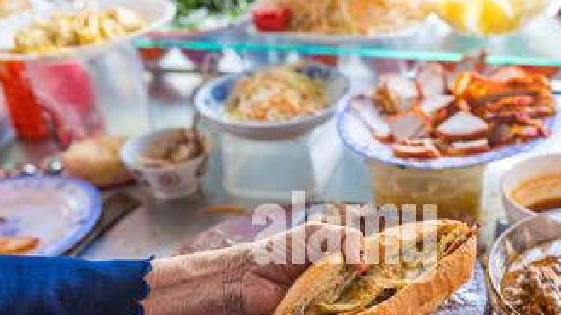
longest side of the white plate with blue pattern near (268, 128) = 17.7cm
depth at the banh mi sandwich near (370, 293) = 89.7cm
